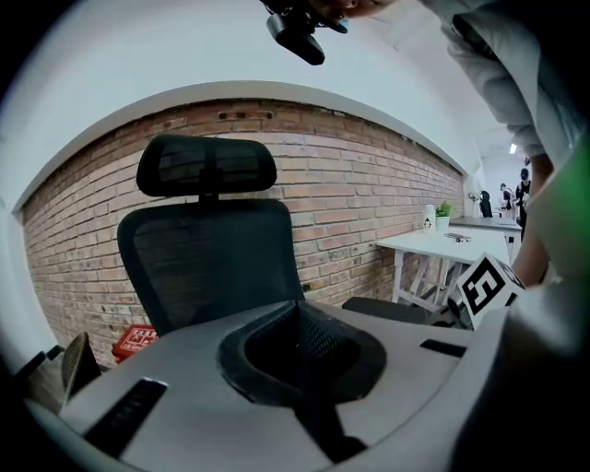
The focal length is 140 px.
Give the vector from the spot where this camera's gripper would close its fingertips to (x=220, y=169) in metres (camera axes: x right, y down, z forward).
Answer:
(-0.222, -0.239, 0.231)

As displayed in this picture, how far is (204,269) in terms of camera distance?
33.1 centimetres

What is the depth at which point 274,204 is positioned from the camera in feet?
1.721

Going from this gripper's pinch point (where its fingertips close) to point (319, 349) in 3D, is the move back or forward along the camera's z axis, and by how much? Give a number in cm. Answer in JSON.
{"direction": "back", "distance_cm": 3.4}

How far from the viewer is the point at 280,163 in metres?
0.546

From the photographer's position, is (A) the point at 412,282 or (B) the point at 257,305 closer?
(B) the point at 257,305

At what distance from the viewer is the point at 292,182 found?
22.41 inches

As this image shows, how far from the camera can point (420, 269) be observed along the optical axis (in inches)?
22.08

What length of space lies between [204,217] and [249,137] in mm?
385

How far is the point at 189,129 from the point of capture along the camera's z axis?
0.409 metres

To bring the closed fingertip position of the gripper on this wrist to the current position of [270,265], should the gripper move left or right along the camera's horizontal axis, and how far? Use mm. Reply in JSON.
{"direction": "left", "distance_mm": 96}

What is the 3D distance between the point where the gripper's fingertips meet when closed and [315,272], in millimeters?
554

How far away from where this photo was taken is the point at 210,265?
345 mm

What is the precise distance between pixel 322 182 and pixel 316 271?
1.370ft

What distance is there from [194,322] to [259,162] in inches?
19.16

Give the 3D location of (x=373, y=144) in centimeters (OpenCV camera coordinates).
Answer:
(47.4, -55.9, 69.8)

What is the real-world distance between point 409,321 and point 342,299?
18.29 inches

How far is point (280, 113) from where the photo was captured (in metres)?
0.521

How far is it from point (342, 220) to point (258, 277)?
1.544 feet

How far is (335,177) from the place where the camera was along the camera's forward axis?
63.0 centimetres

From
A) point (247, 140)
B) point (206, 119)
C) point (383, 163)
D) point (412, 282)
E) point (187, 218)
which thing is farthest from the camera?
point (412, 282)

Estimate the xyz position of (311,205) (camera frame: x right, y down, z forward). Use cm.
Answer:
(6.4, -13.2, 60.4)

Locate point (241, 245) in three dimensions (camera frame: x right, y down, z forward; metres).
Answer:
(-0.173, 0.034, 0.412)

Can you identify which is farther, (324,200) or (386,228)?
(386,228)

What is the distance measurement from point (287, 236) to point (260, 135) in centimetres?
45.0

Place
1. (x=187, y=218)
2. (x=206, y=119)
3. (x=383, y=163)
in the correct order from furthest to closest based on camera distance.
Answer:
1. (x=383, y=163)
2. (x=206, y=119)
3. (x=187, y=218)

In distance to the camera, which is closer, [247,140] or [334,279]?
[247,140]
